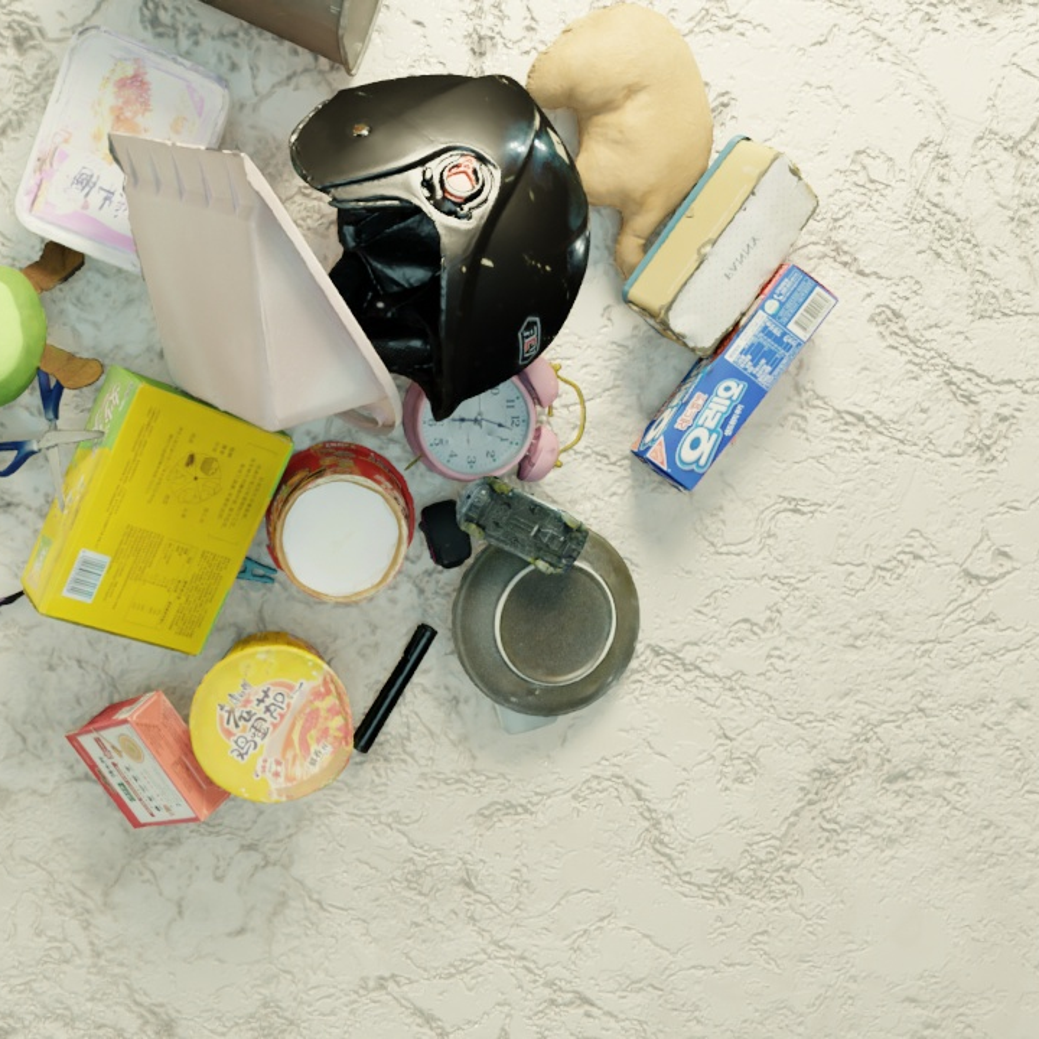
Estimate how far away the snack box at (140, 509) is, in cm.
111.1
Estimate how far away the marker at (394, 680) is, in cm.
120.1
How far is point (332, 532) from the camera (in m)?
1.074
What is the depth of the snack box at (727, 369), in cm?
114.2
